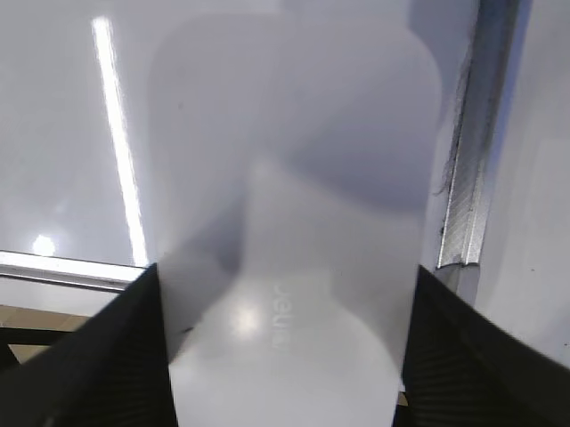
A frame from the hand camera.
Question: what is distance of the eraser at pixel 294,177 to the camera
Use centimeters. Format: JSON
Answer: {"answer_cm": 10.4}

Question: Is point 156,338 at less than 23 cm from the camera? Format: JSON
Answer: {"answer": true}

Question: In terms of depth, which comes first from the camera: point 115,228 or point 443,371? Format: JSON
Answer: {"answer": "point 443,371"}

Question: What's the depth to point 470,182 in centimeters? Format: JSON
Answer: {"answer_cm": 19.6}

Question: Is point 280,125 nearer to the point the photo was taken from than point 531,197? Format: JSON
Answer: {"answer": true}

Question: Give an estimate of the distance between the eraser at pixel 294,177 and point 443,371. Use centimeters. Format: JSON
Answer: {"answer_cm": 5.2}

